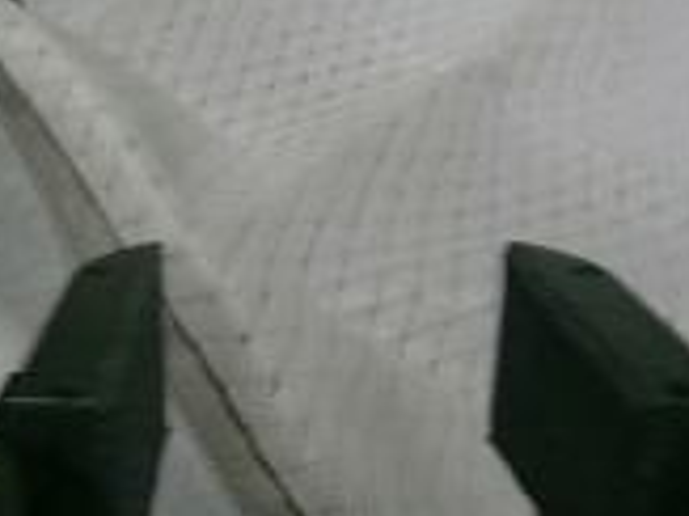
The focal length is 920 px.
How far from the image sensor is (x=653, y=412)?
0.237ft

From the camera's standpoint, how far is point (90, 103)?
11.4 centimetres

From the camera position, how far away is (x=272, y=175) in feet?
0.588

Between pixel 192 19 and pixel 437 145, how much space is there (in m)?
0.063

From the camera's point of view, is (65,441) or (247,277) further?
(247,277)

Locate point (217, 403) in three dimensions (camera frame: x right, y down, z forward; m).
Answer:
(-0.015, 0.017, 0.106)

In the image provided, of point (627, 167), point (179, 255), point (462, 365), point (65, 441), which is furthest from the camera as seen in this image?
point (627, 167)

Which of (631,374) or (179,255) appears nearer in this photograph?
(631,374)

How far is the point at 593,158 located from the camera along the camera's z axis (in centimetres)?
19.1

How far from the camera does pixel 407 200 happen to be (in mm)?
179

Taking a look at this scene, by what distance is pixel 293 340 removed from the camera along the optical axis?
157 millimetres

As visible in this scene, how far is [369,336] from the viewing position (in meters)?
0.160

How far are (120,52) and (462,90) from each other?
7.4 centimetres

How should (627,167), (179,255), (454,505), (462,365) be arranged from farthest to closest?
(627,167) → (462,365) → (454,505) → (179,255)

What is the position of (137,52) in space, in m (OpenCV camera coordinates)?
(-0.045, -0.044, 0.195)

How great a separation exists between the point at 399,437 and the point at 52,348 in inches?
3.13

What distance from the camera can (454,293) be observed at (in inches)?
6.60

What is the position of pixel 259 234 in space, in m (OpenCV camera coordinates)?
(-0.016, -0.004, 0.169)

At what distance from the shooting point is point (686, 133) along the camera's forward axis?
197mm

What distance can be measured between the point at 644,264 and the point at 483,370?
40 millimetres

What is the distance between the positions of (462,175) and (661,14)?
0.072m

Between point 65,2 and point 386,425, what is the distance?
0.123 meters

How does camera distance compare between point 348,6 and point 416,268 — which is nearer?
point 416,268
